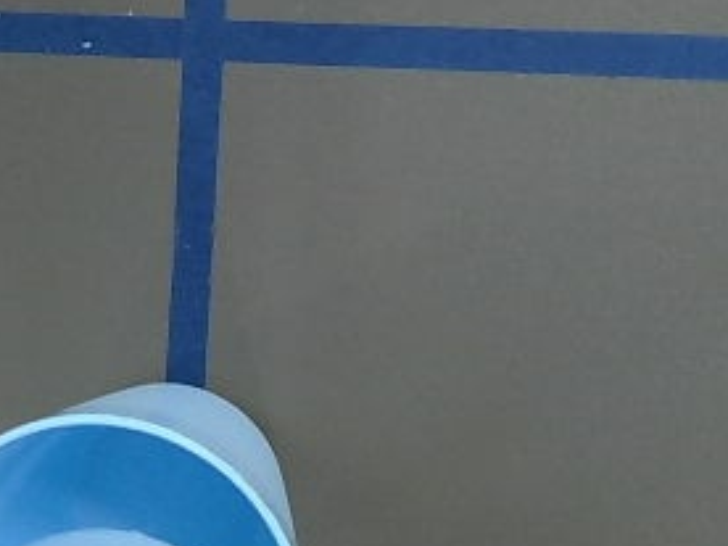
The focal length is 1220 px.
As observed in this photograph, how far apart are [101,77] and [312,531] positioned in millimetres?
124

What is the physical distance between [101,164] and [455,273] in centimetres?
9.0

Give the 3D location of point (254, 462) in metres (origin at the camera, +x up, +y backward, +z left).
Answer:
(-0.042, -0.271, 0.024)

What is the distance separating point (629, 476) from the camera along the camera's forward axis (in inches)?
11.86

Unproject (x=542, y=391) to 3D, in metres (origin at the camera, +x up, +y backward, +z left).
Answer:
(-0.028, -0.299, -0.042)

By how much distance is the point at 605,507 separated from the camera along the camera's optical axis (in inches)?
11.89

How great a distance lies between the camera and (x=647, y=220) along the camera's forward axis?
29.5 centimetres

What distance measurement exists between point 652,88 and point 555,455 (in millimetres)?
89

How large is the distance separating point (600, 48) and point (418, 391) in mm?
91

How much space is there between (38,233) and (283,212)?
0.203 ft

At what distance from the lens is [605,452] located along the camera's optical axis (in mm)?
301

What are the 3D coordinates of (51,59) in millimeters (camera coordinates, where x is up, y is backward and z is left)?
(53, -293, 77)

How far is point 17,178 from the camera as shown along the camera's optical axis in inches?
11.65

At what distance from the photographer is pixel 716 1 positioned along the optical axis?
0.289 meters

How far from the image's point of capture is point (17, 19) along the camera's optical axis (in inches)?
11.48

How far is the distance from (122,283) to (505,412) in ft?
0.322

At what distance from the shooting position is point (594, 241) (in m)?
0.295

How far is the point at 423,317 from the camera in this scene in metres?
0.298
